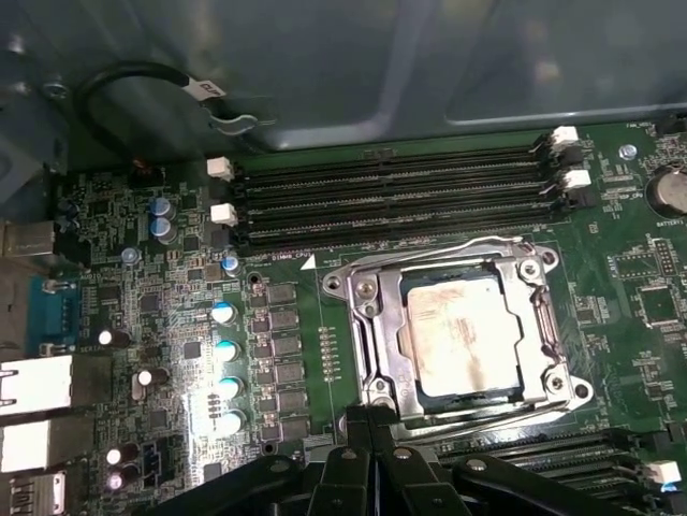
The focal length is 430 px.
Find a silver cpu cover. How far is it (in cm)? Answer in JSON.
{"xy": [454, 323], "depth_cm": 16.8}
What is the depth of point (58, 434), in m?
0.138
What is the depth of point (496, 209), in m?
0.188
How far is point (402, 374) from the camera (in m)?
0.164
